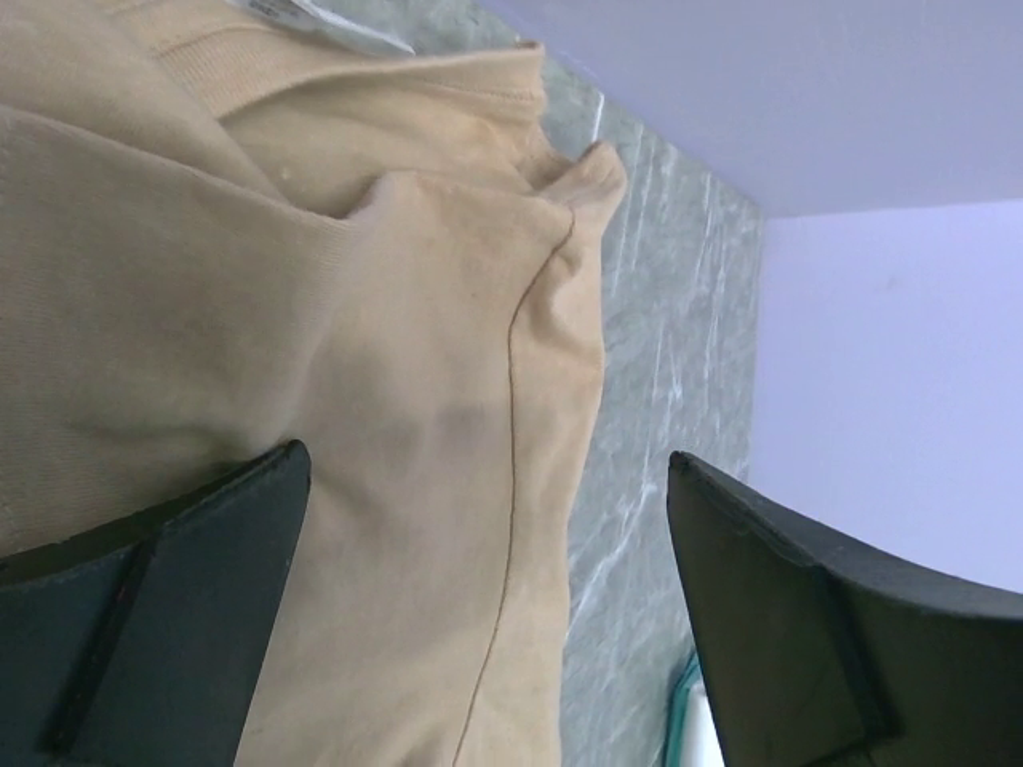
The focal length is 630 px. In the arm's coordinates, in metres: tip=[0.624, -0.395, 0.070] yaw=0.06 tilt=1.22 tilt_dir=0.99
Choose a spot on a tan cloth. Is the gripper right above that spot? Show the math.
Tan cloth: pixel (275, 235)
Spot straight below the gripper: (370, 449)
Gap right in the picture ≈ -0.040 m
Gap up in the picture ≈ 0.048 m
Picture right, in the arm's axes = (cos(yaw), sin(yaw)) = (cos(0.06), sin(0.06)) = (0.998, 0.060)
Picture up, in the arm's axes = (-sin(yaw), cos(yaw)) = (-0.060, 0.998)
Move = gap right · picture right + gap up · picture up = -0.040 · (0.998, 0.060) + 0.048 · (-0.060, 0.998) = (-0.043, 0.046) m
Target = tip + move = (0.624, -0.395) + (-0.043, 0.046) = (0.581, -0.349) m
Distance to move = √((-0.043)² + 0.046²) = 0.063 m
Lined up (within 0.02 m)? 0.063 ≥ 0.02, so no
